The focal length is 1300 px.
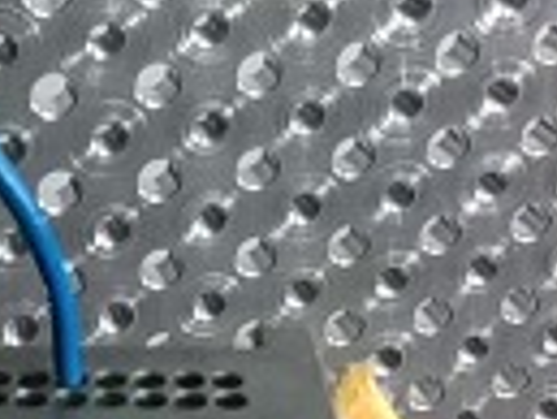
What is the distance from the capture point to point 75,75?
9.44 inches

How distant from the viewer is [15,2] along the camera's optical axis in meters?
0.230

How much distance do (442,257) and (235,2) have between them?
7.5 centimetres

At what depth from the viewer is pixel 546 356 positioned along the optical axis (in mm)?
303

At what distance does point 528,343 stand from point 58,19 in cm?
13.2

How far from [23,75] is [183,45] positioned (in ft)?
0.100

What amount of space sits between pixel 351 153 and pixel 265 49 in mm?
30

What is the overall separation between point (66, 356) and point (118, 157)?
0.423 ft

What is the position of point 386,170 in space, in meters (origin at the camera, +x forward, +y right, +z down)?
(0.269, 0.022, -0.008)

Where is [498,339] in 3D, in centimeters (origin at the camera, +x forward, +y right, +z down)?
(29.7, 4.8, 2.9)

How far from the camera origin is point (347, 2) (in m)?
0.250

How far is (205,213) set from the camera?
0.264m

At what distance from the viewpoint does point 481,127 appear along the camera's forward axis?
27.1 centimetres

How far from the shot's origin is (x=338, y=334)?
0.936ft

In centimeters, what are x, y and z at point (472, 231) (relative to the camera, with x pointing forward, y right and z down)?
(28.2, 4.0, 0.5)

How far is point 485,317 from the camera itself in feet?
0.961

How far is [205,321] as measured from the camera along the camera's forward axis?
27.2 cm
